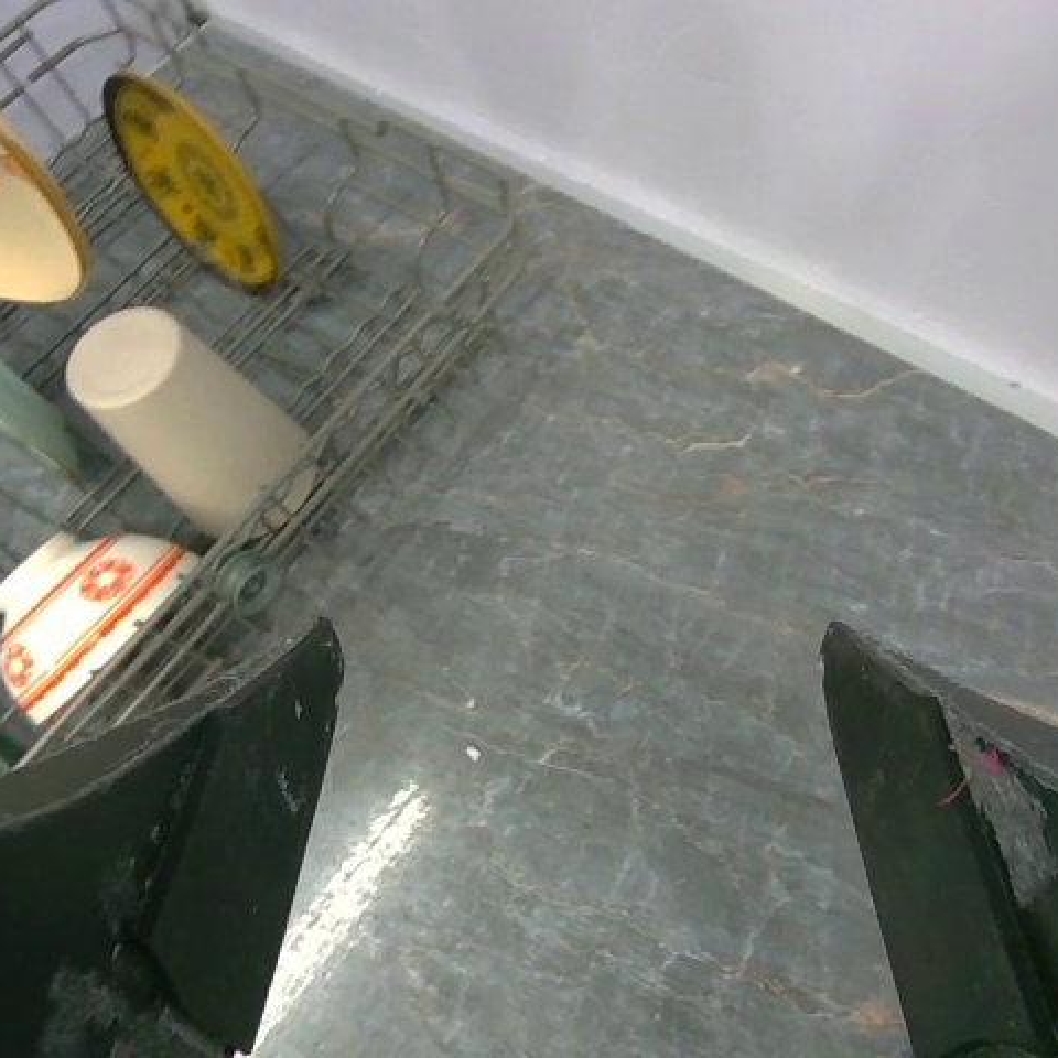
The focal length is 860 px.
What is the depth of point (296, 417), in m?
0.566
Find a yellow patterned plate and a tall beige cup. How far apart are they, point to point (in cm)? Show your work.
Yellow patterned plate: pixel (181, 164), depth ≈ 57.0 cm
Tall beige cup: pixel (186, 417), depth ≈ 43.0 cm
Offset across the image ≈ 20.1 cm
Depth offset = 57.0 - 43.0 = 14.0 cm
Total distance = √(offset across the image² + depth offset²) = √(20.1² + 14.0²) = 24.5 cm
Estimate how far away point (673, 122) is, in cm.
55.0
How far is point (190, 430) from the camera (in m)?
0.436
